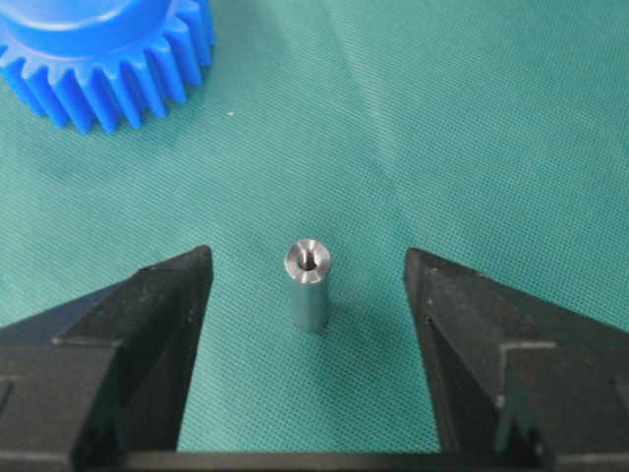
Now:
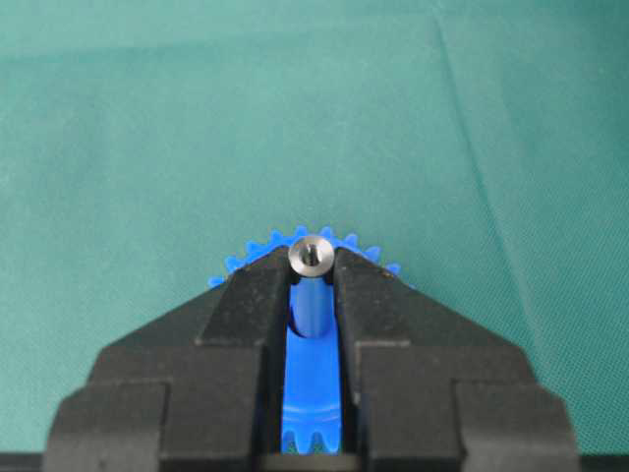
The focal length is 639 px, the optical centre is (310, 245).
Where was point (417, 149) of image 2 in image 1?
out of view
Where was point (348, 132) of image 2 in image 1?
out of view
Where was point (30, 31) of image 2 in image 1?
out of view
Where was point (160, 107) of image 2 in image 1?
out of view
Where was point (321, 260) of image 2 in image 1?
moved
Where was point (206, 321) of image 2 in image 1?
on the gripper
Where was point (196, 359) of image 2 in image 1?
on the gripper
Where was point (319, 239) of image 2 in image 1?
moved
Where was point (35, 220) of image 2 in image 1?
out of view
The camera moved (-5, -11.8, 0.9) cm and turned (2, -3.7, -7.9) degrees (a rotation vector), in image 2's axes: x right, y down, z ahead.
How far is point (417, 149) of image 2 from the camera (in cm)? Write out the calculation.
In image 1: out of view, so can't triangulate
Estimated depth ≈ 28.1 cm
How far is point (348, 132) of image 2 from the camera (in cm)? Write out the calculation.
In image 1: out of view, so can't triangulate
Estimated depth ≈ 28.5 cm
